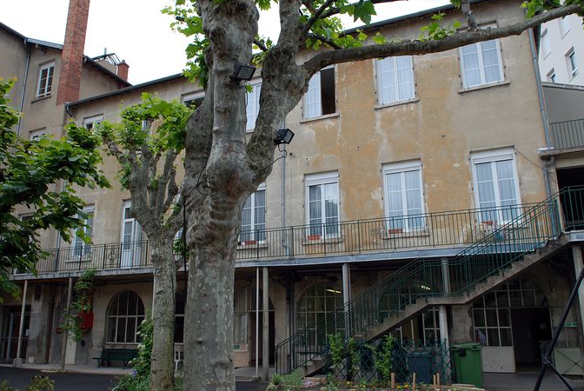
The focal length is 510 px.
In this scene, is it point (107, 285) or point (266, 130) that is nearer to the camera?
point (266, 130)

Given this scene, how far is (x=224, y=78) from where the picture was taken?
5.89 meters

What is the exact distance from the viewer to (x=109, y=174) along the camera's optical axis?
2063 cm

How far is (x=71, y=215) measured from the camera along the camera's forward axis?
778cm

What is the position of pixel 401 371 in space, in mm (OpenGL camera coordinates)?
(2456, -3935, -11501)

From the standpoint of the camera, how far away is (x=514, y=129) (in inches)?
561

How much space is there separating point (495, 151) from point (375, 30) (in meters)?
5.48

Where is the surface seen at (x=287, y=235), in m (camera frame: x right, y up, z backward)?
(-0.15, -1.28, -16.18)

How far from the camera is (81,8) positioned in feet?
76.9

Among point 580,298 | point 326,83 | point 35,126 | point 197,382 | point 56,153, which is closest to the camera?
point 197,382

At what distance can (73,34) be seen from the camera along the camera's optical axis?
75.5 ft

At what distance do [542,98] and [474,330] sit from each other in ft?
22.0

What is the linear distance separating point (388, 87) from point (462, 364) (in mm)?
8717

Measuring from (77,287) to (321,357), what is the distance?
412 inches

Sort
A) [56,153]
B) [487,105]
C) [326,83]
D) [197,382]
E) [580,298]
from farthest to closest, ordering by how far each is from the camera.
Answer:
[326,83], [487,105], [580,298], [56,153], [197,382]

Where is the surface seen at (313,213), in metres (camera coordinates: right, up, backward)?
(0.67, -0.57, -16.28)

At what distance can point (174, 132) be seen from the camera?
23.7 ft

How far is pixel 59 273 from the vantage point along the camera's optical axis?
19.3m

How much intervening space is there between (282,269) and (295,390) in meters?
6.02

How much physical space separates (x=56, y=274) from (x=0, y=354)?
612cm

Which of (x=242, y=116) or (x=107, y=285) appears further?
(x=107, y=285)

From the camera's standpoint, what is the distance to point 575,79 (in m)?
24.2
